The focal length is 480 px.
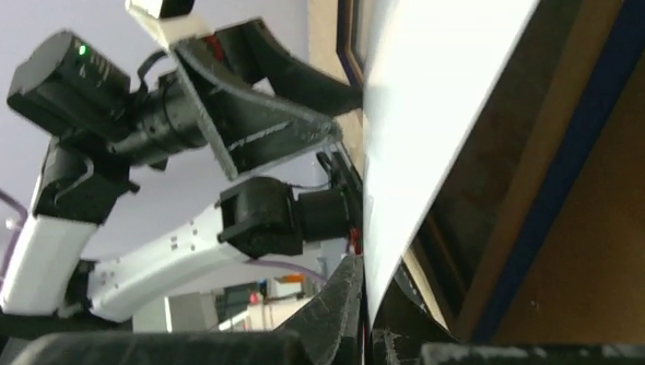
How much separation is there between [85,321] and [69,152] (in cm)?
24.5

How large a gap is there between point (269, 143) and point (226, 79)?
5.1 cm

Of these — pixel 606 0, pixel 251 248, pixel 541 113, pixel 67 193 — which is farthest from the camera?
pixel 251 248

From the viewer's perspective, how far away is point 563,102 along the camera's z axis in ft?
0.490

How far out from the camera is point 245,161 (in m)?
0.345

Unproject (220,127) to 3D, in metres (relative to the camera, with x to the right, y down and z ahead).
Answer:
(-0.069, -0.038, 0.334)

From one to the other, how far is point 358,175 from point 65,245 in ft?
1.029

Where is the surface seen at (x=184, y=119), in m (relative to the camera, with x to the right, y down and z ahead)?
(-0.106, -0.049, 0.380)

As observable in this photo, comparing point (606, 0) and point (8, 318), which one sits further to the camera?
point (8, 318)

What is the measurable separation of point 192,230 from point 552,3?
0.458m

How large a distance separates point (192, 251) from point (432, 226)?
30.9 cm

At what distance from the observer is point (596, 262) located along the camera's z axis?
6.53 inches

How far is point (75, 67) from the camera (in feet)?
1.164

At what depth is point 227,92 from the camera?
327 millimetres

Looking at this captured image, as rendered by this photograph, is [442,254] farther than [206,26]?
No

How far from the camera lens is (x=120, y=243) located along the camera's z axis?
895mm

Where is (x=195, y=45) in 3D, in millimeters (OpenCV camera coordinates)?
(-83, -90, 322)

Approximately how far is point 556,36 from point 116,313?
0.561 metres

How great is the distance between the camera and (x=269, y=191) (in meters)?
0.543

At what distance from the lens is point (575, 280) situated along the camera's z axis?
178mm

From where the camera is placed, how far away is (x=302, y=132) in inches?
12.93

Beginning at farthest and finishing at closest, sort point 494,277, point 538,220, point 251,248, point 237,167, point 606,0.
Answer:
point 251,248 > point 237,167 > point 494,277 > point 538,220 > point 606,0

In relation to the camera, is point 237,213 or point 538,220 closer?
point 538,220
